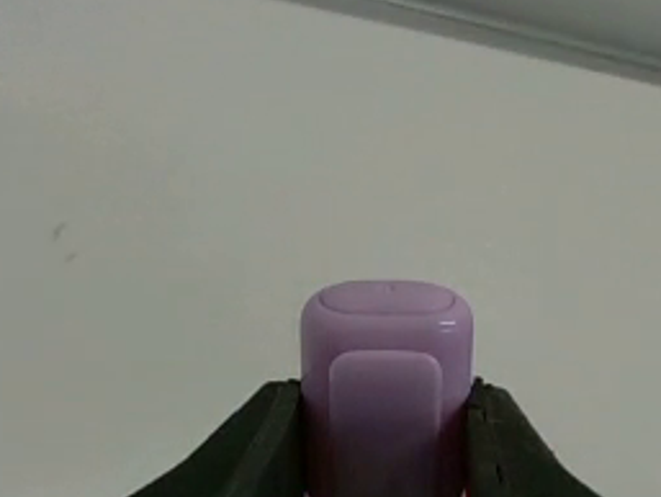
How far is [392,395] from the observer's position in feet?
0.431

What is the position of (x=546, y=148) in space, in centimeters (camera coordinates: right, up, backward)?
(16.5, 7.6, -75.9)

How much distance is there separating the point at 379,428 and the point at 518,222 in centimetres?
58.5

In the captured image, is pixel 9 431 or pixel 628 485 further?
pixel 628 485

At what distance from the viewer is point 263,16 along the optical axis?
70.2 cm

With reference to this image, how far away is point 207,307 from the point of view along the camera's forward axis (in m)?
0.563

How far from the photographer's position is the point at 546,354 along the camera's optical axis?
65.0cm

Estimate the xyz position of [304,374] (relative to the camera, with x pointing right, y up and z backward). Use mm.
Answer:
(-3, -17, -137)

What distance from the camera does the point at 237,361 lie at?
0.553m

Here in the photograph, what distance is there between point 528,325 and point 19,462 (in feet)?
1.085

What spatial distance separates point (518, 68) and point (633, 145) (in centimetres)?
11.6

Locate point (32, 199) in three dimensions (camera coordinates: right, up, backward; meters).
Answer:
(-0.158, 0.025, -0.554)

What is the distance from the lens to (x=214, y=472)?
0.107m

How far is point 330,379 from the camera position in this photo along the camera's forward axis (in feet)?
0.434

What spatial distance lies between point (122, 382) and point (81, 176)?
12.5 cm

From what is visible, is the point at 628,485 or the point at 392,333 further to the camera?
the point at 628,485

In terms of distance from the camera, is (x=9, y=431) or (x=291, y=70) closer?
(x=9, y=431)

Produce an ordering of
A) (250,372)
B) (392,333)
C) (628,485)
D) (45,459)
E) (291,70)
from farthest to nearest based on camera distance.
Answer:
(291,70) > (628,485) > (250,372) > (45,459) > (392,333)

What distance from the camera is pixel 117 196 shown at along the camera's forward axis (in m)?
0.577

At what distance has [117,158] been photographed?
1.937 feet

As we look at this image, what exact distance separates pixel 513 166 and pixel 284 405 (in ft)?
2.034

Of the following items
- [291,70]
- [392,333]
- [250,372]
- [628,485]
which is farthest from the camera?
[291,70]

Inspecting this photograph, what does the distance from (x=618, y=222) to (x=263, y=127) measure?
28.4cm
